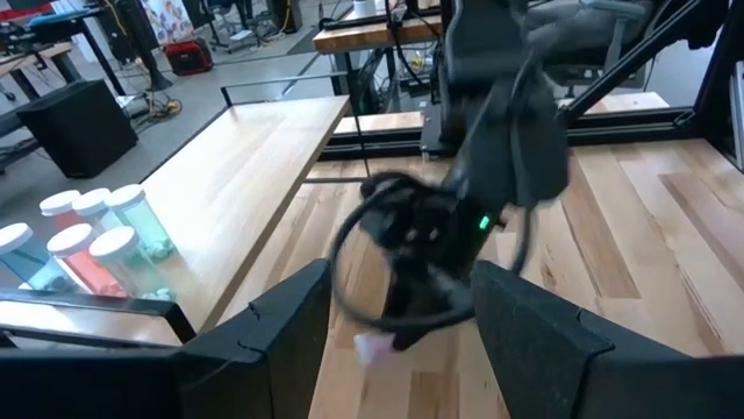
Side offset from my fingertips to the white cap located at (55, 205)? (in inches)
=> left 10 inches
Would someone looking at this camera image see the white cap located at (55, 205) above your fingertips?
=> yes
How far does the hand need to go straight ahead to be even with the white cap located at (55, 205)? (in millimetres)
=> about 168 millimetres
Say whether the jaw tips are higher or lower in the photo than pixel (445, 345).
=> higher
